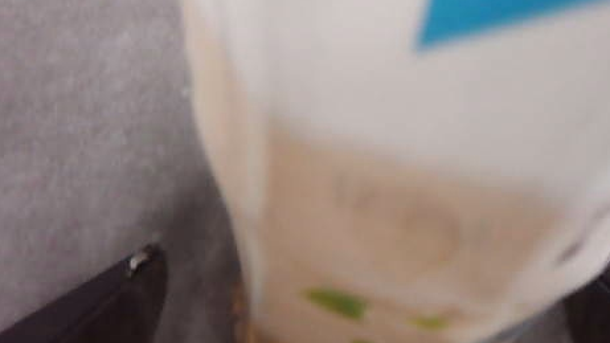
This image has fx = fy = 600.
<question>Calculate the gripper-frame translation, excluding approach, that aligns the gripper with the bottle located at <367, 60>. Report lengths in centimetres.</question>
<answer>left by 0.1 centimetres and up by 5.7 centimetres</answer>
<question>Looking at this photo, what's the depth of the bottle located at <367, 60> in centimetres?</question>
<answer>around 5.2 centimetres</answer>
